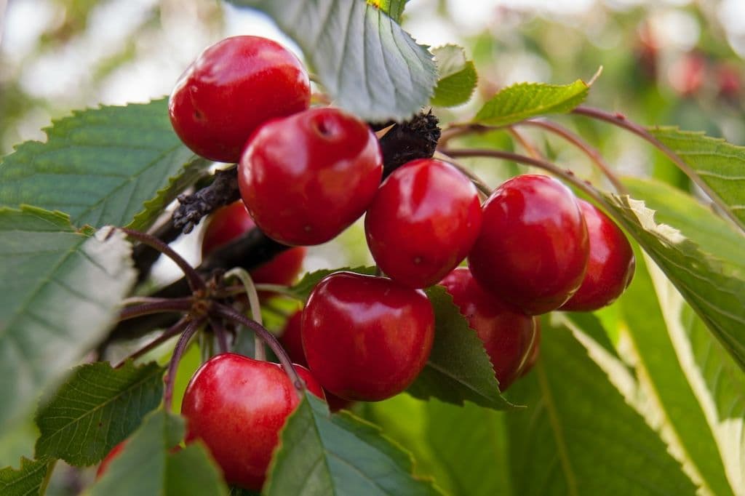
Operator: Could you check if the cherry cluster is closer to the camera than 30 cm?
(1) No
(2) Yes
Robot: 2
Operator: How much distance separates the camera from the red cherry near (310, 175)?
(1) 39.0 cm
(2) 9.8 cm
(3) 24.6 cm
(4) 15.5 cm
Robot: 4
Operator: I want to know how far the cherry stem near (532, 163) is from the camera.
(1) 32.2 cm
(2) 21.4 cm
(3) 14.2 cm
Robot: 2
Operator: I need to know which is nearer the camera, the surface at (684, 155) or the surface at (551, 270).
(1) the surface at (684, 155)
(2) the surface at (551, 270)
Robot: 2
